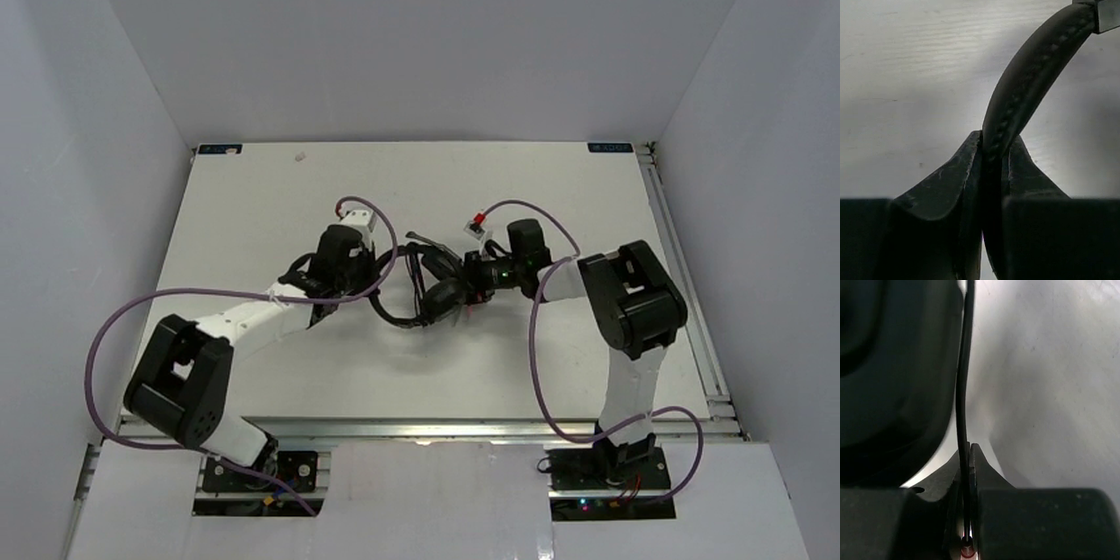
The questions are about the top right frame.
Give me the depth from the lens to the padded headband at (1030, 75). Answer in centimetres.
10.8 cm

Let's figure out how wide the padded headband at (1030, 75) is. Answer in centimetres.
1.6 cm

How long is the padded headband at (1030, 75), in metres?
0.055 m

